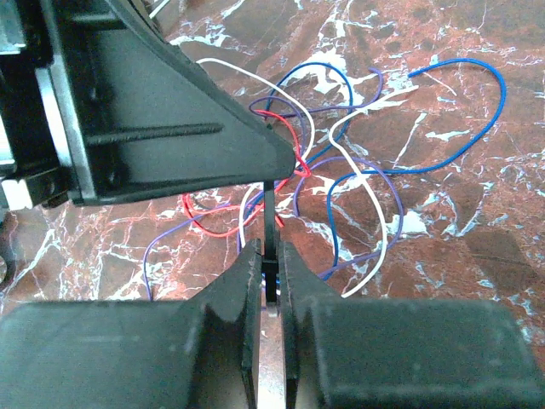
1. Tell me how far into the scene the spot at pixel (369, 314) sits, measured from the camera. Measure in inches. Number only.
1.3
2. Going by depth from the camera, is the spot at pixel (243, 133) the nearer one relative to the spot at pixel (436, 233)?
Yes.
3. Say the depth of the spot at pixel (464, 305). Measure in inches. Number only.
1.3
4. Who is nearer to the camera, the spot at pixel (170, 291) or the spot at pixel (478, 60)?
spot at pixel (478, 60)
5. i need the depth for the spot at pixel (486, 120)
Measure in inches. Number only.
7.1
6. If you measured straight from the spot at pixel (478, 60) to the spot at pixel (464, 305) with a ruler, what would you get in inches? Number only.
8.2
